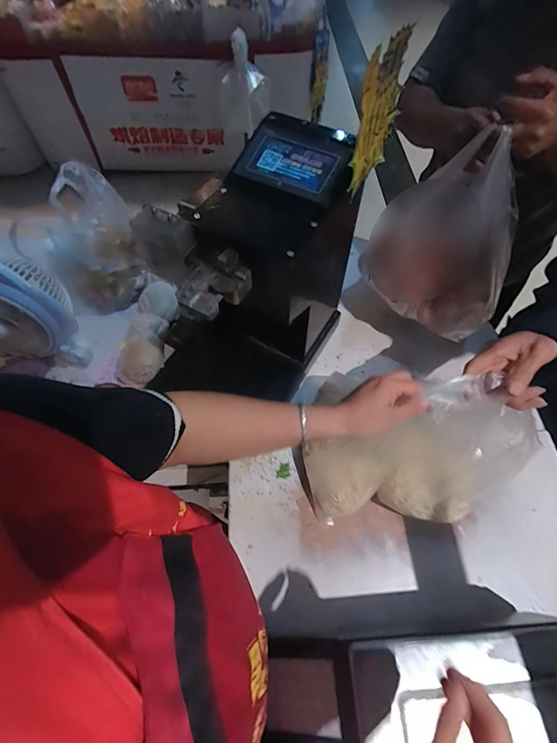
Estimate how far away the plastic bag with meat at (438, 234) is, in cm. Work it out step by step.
Opposite edges: (508, 127), (427, 329)
Physical span ≈ 37.3 cm
Span in the image = √((508 - 427)² + (329 - 127)²) = 218 px
Focal length ≈ 360 px
Distance = focal length × physical span / span in the image = 360 × 37.3 / 218 = 61.6 cm
